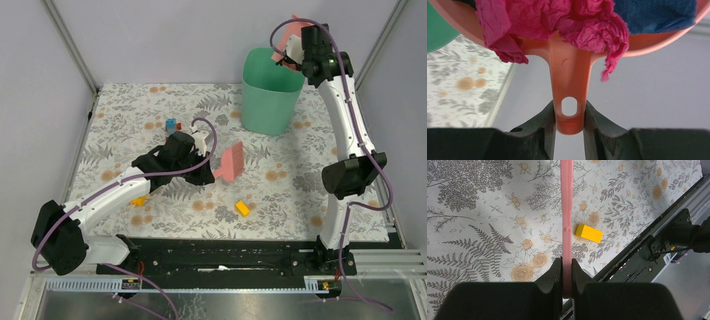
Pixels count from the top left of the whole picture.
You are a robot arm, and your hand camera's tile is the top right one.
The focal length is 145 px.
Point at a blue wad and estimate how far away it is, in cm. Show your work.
Pixel: (657, 10)
Opposite edges: (621, 17), (695, 17)
Size in the image = 695 - 621 = 74 px
Physical size ≈ 3.6 cm
Distance from the camera = focal length × physical size / size in the image = 145 × 3.6 / 74 = 7.1 cm
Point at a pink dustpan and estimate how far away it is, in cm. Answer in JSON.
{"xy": [567, 66], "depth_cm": 9.0}
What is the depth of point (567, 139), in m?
0.442
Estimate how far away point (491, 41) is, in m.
0.071
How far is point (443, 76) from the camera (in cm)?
34.2
